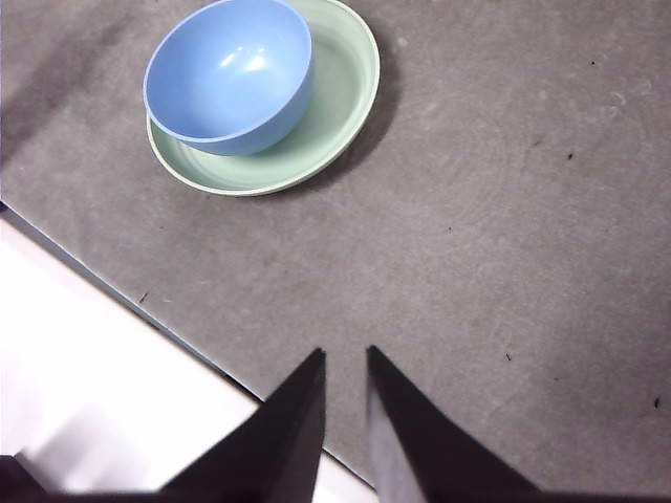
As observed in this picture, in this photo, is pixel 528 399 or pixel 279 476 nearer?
pixel 279 476

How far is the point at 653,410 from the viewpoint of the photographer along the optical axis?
10.58 inches

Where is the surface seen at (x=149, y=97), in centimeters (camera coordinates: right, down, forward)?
(-15.0, -11.8, 36.8)

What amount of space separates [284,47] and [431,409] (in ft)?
1.208

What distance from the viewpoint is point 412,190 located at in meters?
0.348

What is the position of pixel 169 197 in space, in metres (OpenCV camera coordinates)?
(-0.148, -0.044, 0.401)

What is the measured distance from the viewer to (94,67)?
482 millimetres

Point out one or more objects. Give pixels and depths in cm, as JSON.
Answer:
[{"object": "bowl", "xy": [232, 73], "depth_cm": 41.8}, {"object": "plate", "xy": [345, 94], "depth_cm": 38.4}]

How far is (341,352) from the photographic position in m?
0.319

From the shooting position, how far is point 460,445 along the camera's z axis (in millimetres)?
77

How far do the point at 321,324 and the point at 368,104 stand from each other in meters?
0.171

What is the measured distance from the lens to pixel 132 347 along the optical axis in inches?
13.93

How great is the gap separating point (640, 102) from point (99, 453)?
1.492ft

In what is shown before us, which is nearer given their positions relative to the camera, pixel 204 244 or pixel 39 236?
pixel 204 244

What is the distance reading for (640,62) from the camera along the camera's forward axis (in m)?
0.351

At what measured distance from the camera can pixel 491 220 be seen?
0.328 metres

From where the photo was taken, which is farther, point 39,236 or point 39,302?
point 39,236

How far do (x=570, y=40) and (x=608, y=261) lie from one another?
183 millimetres
